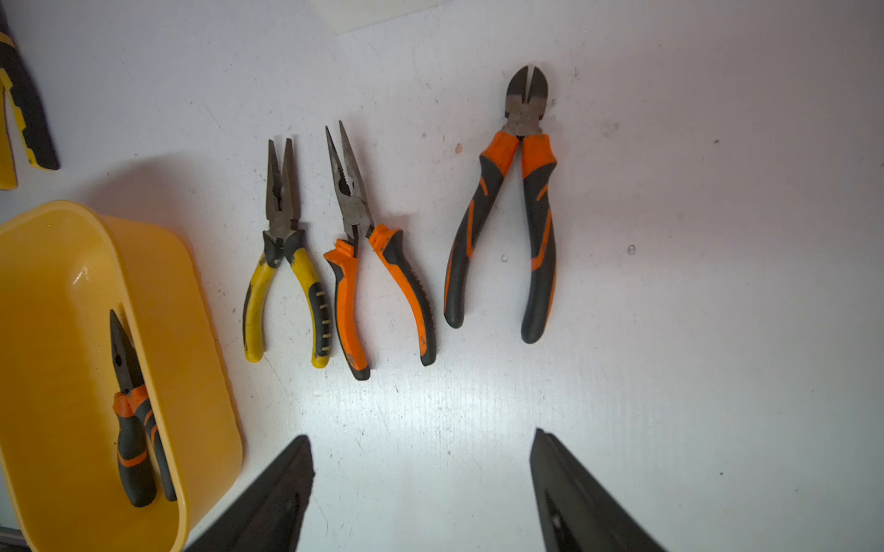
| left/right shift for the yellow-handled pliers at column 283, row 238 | 11 centimetres left |
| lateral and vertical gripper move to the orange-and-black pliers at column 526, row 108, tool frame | 6 centimetres right, 9 centimetres up |
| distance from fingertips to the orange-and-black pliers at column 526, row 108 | 18 centimetres |
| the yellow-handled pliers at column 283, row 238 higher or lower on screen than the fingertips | higher |
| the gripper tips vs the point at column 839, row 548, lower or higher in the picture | higher |
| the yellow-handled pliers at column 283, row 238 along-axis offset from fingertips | 16 centimetres |
